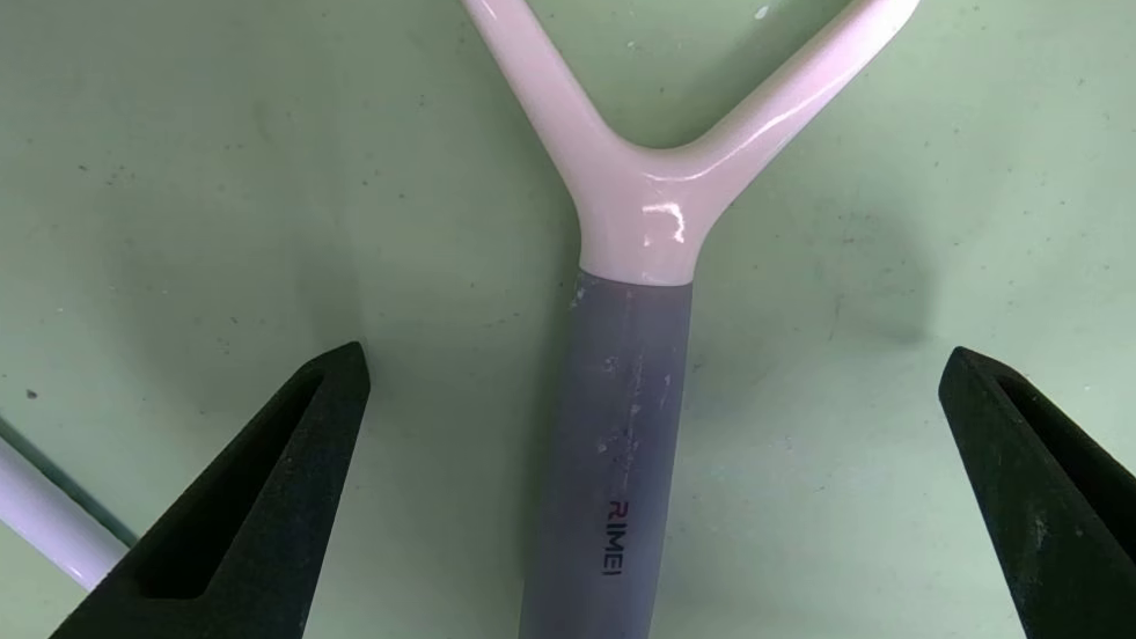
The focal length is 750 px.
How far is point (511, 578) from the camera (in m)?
0.139
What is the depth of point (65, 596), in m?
0.131
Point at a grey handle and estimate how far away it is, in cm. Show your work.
Location: (609, 468)
Endpoints: (544, 490), (666, 510)
Apparent size = √((666 − 544)² + (510 − 490)²) = 124 px
Actual size ≈ 1.9 cm
Depth = focal length × actual size / apparent size = 750 × 1.9 / 124 = 11.5 cm
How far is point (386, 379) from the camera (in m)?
0.120
